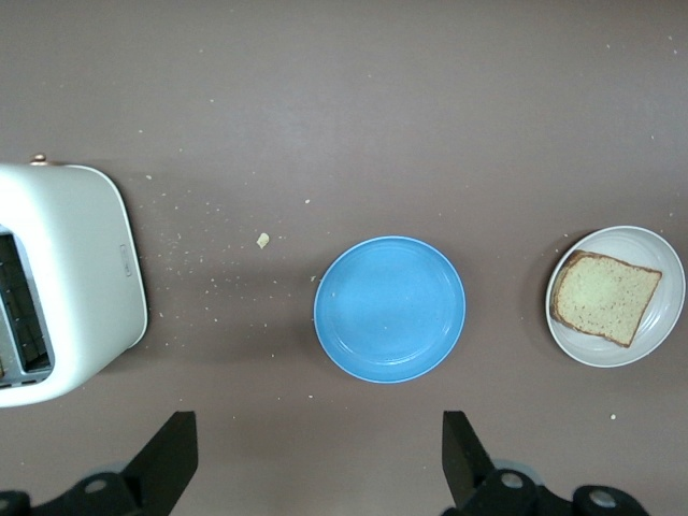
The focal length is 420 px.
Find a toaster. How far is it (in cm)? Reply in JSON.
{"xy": [75, 311], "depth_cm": 38.2}
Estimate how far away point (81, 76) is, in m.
0.484
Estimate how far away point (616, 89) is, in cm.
53.2
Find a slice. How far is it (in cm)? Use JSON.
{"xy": [603, 292], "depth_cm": 56.2}
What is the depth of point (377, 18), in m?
0.496
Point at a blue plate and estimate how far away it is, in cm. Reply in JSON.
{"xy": [390, 298], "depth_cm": 55.6}
